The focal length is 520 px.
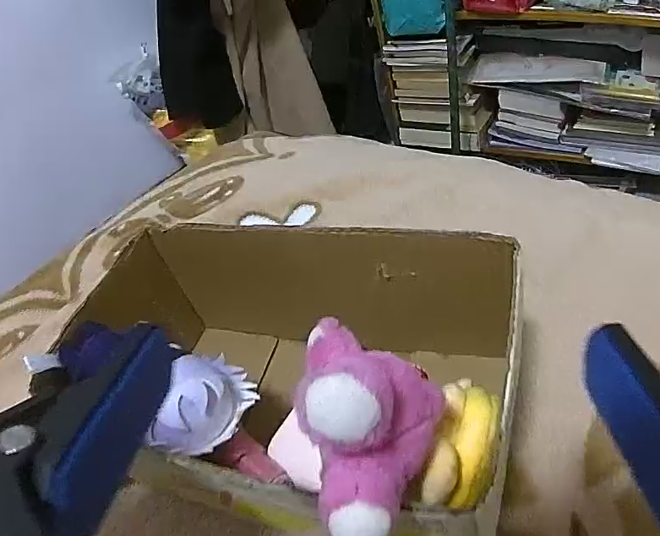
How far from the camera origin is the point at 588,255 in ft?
1.252

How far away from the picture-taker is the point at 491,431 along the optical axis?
0.679ft

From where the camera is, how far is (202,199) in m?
0.601

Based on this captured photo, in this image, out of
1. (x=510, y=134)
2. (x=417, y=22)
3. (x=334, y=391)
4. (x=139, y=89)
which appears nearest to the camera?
(x=334, y=391)

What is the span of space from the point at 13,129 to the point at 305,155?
0.902m

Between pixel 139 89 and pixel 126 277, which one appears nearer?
pixel 126 277

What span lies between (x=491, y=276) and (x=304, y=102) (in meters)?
1.037

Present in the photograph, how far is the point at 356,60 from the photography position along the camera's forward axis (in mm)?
1242

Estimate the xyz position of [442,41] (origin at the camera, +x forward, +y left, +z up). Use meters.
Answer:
(0.998, -0.233, 0.471)

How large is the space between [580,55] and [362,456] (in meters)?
1.055

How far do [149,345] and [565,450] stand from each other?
25.6cm

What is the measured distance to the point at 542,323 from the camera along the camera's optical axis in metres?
0.346

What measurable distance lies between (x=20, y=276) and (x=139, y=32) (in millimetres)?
721

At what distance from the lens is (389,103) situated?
1212 millimetres

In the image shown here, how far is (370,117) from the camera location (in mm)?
1295

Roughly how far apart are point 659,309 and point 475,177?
239 mm

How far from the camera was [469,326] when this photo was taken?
30.6 cm

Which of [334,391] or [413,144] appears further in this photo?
[413,144]

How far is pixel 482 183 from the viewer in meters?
0.494

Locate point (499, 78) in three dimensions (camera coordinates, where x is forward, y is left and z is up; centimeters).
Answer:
(102.3, -36.4, 40.2)

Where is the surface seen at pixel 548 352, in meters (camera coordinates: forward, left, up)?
(0.325, -0.144, -0.061)

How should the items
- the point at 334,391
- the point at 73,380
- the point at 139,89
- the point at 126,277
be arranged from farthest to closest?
the point at 139,89, the point at 126,277, the point at 73,380, the point at 334,391

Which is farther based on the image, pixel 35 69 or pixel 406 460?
pixel 35 69
